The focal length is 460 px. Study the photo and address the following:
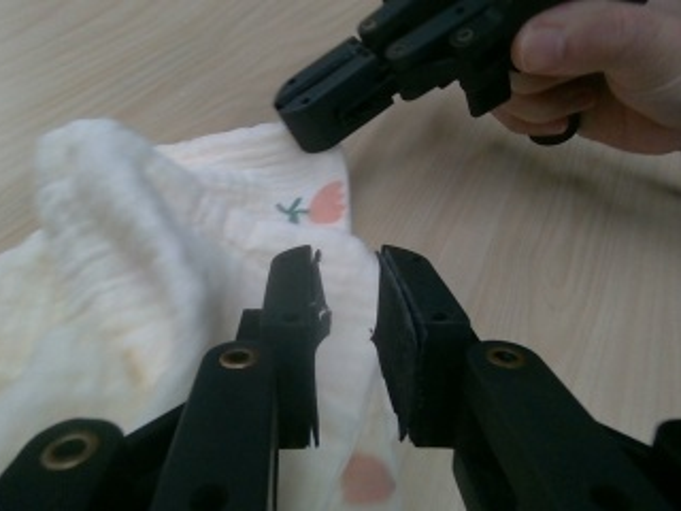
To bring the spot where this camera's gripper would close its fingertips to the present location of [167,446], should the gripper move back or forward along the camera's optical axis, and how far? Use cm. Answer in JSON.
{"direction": "back", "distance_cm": 5.1}

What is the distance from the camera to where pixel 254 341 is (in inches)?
2.82

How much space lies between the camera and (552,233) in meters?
0.245

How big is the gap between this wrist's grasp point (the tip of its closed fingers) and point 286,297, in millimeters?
33

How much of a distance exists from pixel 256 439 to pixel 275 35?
0.279 m

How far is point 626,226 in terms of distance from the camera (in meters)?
0.264

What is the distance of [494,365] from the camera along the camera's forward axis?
0.070 meters

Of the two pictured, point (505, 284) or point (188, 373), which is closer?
point (188, 373)

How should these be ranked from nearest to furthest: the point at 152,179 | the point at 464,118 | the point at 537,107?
1. the point at 152,179
2. the point at 537,107
3. the point at 464,118

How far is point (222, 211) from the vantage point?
0.166 m

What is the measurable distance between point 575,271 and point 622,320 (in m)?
0.029

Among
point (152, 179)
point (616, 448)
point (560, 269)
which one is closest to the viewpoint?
point (616, 448)

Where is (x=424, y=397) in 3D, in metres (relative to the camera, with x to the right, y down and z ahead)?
(0.013, 0.023, 0.075)

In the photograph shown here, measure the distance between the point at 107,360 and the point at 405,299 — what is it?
0.089 meters

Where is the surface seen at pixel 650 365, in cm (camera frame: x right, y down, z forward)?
(13.5, 4.8, 21.2)

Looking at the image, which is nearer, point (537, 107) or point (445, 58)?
point (445, 58)

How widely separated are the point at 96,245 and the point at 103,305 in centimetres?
1.8

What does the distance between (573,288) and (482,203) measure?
5.9cm

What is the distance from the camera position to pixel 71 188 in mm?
136

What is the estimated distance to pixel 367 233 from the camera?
211mm

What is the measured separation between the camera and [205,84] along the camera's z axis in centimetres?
24.0

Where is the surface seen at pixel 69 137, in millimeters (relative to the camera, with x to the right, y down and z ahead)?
(-86, -37, 139)

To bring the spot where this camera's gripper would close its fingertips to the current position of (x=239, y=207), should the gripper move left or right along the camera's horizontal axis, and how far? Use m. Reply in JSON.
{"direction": "left", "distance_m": 0.040}

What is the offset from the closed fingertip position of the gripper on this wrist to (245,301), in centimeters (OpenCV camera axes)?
(-3.2, 0.8, 3.7)

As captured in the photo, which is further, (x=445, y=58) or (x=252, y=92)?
(x=252, y=92)

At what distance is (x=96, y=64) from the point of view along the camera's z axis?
8.90 inches

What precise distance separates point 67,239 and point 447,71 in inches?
5.50
